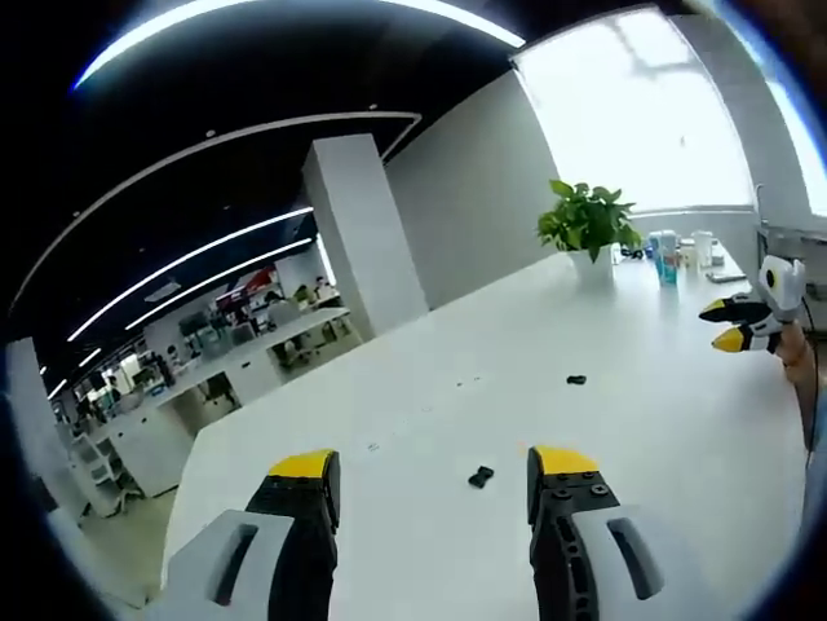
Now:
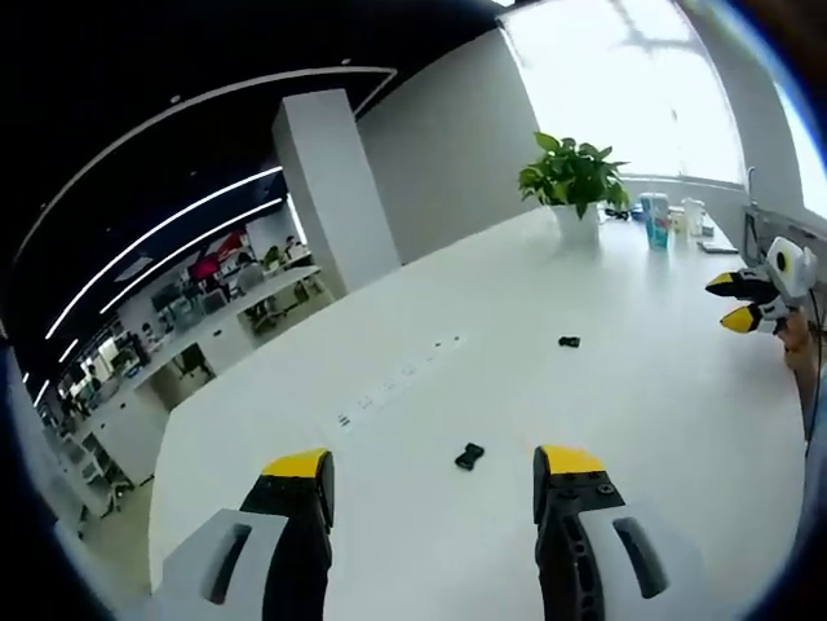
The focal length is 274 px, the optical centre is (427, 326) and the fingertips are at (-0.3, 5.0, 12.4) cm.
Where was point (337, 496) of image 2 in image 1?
[345, 502]
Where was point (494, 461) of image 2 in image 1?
[502, 480]
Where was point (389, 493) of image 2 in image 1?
[403, 509]
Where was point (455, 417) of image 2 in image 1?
[468, 445]
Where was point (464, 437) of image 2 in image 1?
[476, 462]
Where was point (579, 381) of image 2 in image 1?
[586, 413]
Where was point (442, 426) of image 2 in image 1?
[456, 453]
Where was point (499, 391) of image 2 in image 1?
[510, 423]
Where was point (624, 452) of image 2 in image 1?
[628, 475]
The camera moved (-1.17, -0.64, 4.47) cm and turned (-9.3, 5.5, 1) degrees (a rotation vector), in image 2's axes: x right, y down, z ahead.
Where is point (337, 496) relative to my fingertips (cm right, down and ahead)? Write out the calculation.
Same point in image 1: (345, 502)
Lens distortion: too large to triangulate
Estimated depth ≈ 25.0 cm
Right of the camera ≈ -9.9 cm
Down from the camera ≈ 18.8 cm
Offset = (right, down, depth) − fingertips = (-9.9, 18.8, 25.0) − (-0.3, 5.0, 12.4) = (-9.6, 13.8, 12.6) cm
Would the fingertips close on that exact spot? no
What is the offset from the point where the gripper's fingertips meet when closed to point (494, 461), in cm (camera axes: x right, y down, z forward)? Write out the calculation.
Same point in image 1: (502, 480)
Lens distortion: too large to triangulate
Estimated depth ≈ 24.6 cm
Right of the camera ≈ 6.7 cm
Down from the camera ≈ 13.6 cm
Offset = (right, down, depth) − fingertips = (6.7, 13.6, 24.6) − (-0.3, 5.0, 12.4) = (7.0, 8.6, 12.2) cm
Would the fingertips close on that exact spot? no
